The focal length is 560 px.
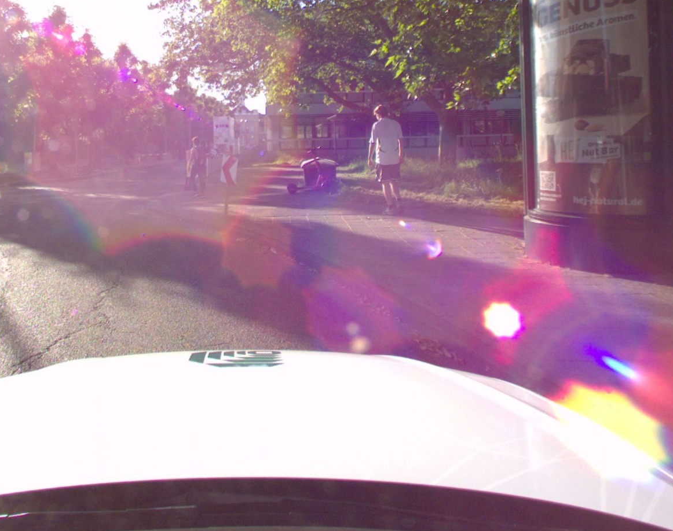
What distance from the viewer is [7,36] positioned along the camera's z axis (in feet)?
75.2

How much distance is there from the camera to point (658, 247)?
20.5 ft

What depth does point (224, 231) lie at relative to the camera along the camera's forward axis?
908cm

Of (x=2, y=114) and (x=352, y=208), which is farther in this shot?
(x=2, y=114)

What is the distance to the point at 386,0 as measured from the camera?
8.81 m

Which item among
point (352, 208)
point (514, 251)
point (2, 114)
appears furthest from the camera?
point (2, 114)

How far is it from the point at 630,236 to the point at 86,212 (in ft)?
33.3

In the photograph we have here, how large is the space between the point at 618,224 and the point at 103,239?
22.4 ft

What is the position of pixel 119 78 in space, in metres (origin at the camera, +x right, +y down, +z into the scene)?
(-15.32, -12.76, 36.42)

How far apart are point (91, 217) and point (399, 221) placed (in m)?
6.20

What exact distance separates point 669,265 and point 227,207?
25.7 ft

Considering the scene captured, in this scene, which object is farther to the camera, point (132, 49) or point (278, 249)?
point (132, 49)

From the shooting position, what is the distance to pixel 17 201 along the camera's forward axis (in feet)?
48.0

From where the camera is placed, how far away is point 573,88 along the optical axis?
611 cm

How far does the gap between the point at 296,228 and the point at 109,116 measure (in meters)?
32.0

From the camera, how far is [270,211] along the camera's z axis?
10.8m

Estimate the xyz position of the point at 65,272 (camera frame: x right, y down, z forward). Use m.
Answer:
(-3.28, 0.14, 6.54)

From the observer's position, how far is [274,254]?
745 cm

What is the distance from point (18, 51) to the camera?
73.6 ft

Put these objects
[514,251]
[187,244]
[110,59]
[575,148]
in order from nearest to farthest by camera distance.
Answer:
1. [575,148]
2. [514,251]
3. [187,244]
4. [110,59]

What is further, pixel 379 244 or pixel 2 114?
pixel 2 114

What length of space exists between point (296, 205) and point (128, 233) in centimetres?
404

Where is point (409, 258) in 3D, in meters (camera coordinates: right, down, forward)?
(0.78, -0.10, 6.81)
